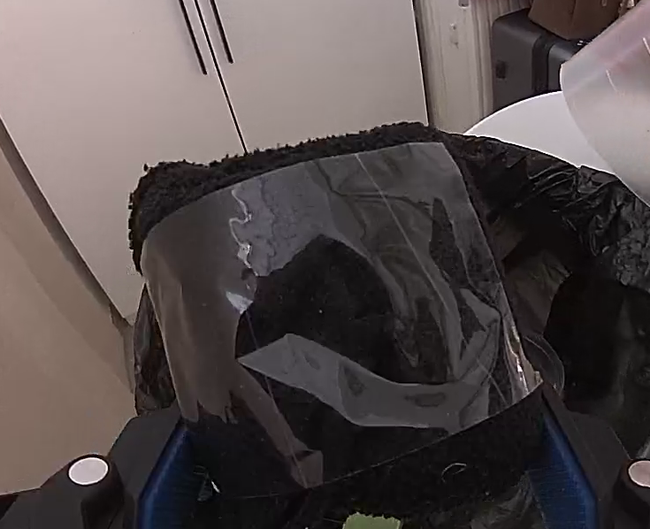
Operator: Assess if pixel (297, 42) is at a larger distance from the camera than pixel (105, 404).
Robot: yes
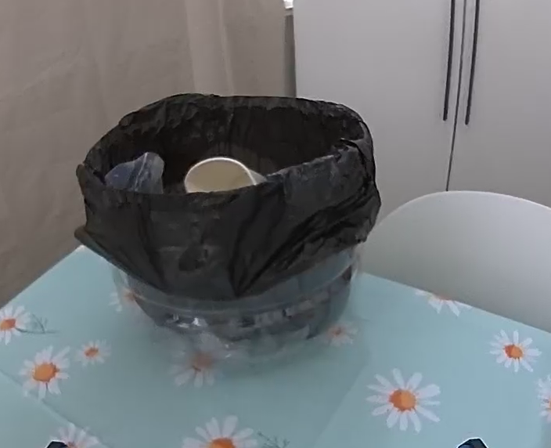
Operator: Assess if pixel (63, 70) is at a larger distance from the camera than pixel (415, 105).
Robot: no
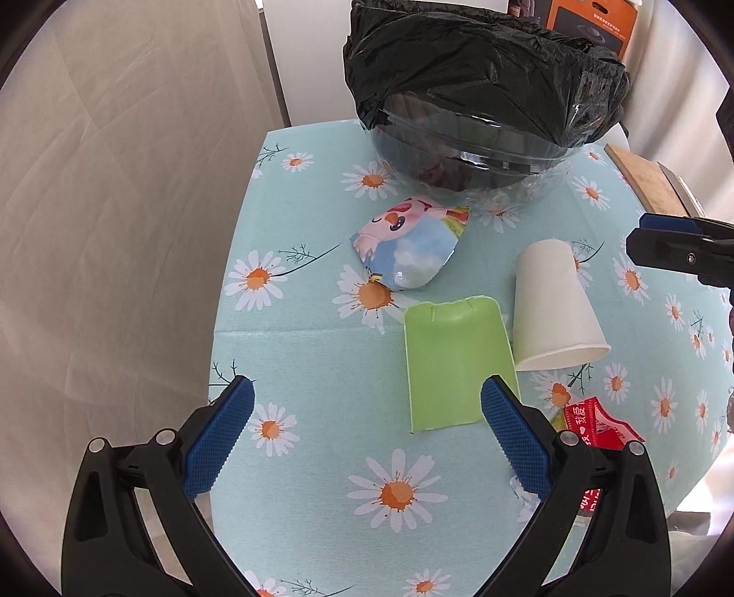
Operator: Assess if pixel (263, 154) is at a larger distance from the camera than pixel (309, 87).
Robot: no
